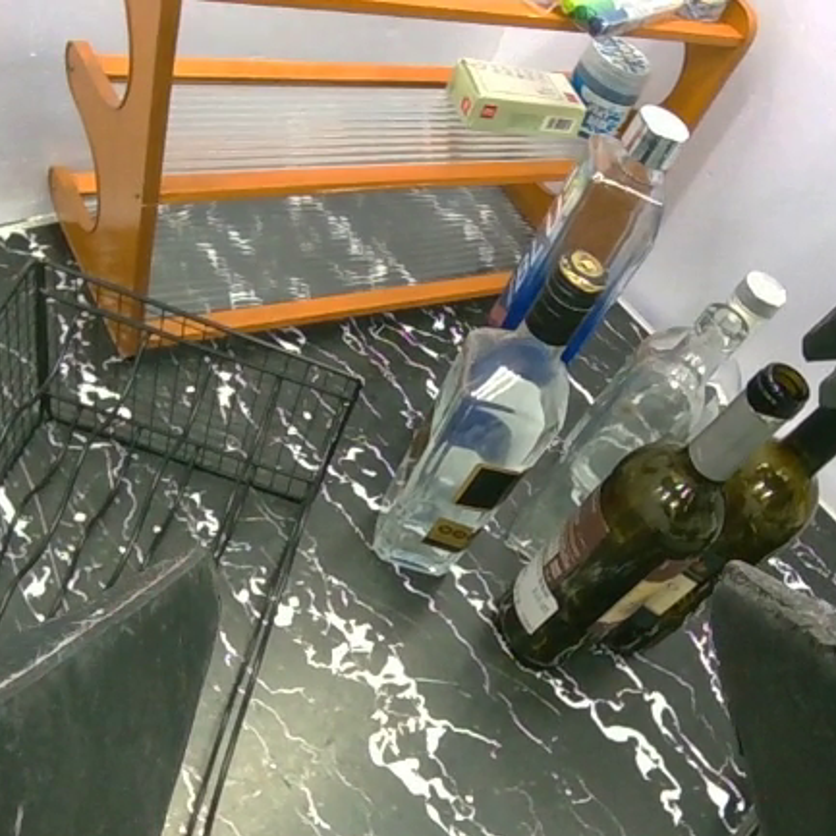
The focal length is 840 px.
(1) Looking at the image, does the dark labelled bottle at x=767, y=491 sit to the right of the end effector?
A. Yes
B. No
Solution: A. Yes
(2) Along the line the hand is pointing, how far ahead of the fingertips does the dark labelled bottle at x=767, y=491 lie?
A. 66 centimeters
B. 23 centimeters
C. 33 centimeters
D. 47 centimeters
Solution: B. 23 centimeters
